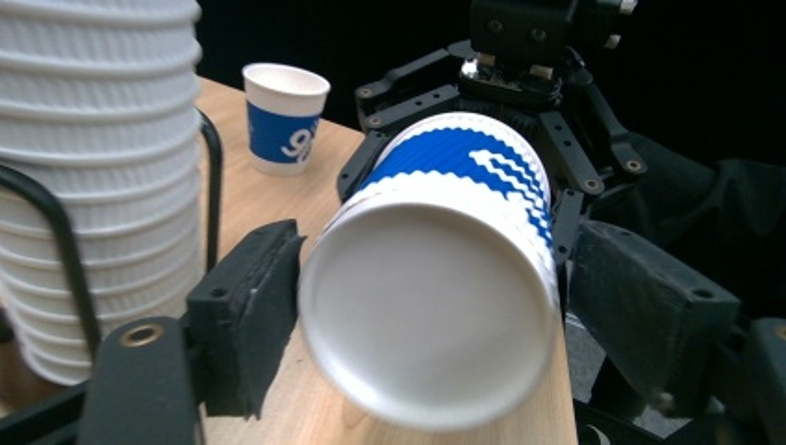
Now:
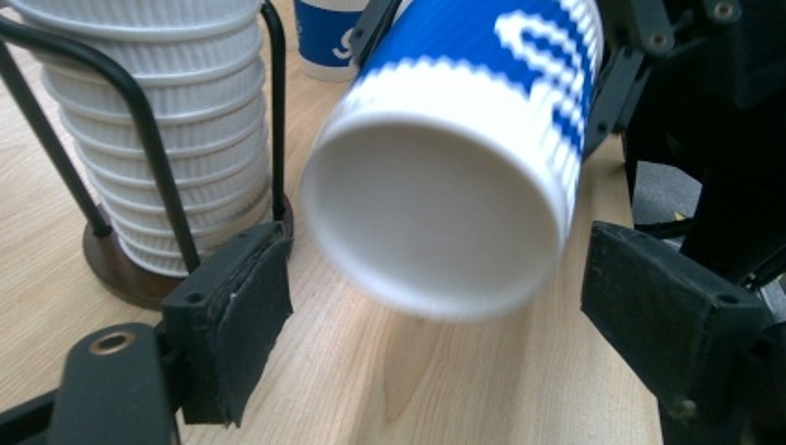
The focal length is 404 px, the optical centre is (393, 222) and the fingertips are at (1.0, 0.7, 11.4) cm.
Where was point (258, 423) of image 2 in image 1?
out of view
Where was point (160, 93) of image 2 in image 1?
[85, 211]
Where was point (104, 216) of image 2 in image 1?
[9, 323]
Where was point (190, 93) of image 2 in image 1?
[117, 210]
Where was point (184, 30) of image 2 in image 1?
[115, 156]
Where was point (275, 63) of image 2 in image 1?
[212, 176]
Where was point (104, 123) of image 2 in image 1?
[21, 236]
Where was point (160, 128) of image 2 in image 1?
[80, 242]
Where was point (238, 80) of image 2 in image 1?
[169, 196]
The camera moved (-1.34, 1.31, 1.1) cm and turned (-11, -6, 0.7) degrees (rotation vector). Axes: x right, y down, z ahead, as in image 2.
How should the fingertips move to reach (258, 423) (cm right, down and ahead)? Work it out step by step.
Match in image 1: out of view, so can't triangulate
Depth by eye ≈ 17.1 cm
Right of the camera = (x - centre x) · depth / focal length = (258 - 393) · 17.1 / 404 = -5.7 cm
Down from the camera = (y - centre y) · depth / focal length = (423 - 222) · 17.1 / 404 = 8.5 cm
From the fingertips = (right, down, depth) - fingertips = (-5.7, 8.5, 17.1) - (1.0, 0.7, 11.4) = (-6.7, 7.8, 5.7) cm
Would closing now pinch that exact spot? no
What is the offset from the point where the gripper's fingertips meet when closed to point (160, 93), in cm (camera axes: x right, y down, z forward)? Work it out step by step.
Match in image 1: (85, 211)
Lens distortion: small
With the camera's turn undone = (85, 211) rotated by (11, 6, -0.7) degrees = (141, 139)
Shift in y = 139 - 93 = 46 px
Pixels from centre = 139 - 222 = -83 px
Depth = (focal length · move down - pixels from centre · move ahead) / shift = (404 · 1.31 - (-83) · 1.1) / 46 = (529.24 - (-91.3)) / 46 = 620.54 / 46 = 13.5 cm
Right of the camera = (x - centre x) · depth / focal length = (160 - 393) · 13.5 / 404 = -7.8 cm
Down from the camera = (y - centre y) · depth / focal length = (93 - 222) · 13.5 / 404 = -4.3 cm
From the fingertips = (right, down, depth) - fingertips = (-7.8, -4.3, 13.5) - (1.0, 0.7, 11.4) = (-8.8, -5.0, 2.1) cm
Would closing now pinch that exact spot? no
